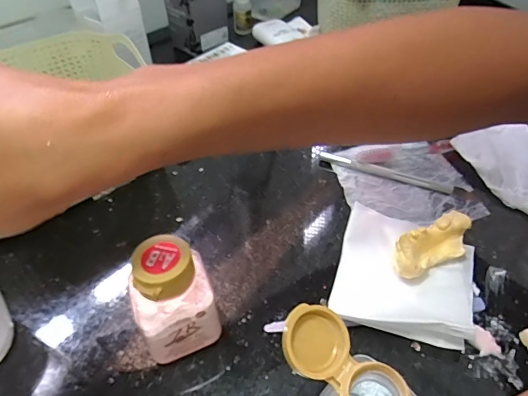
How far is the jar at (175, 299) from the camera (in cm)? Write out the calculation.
Edges: (147, 239), (191, 354)
Actual size ≈ 6.8 cm
Apparent size = √((191 - 147)² + (354 - 239)²) = 123 px
Focal length ≈ 410 px
Distance from the camera = focal length × actual size / apparent size = 410 × 6.8 / 123 = 22.7 cm
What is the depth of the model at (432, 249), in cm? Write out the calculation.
Edges: (393, 264), (471, 226)
Actual size ≈ 6.0 cm
Apparent size = √((471 - 393)² + (264 - 226)²) = 87 px
Distance from the camera = focal length × actual size / apparent size = 410 × 6.0 / 87 = 28.3 cm
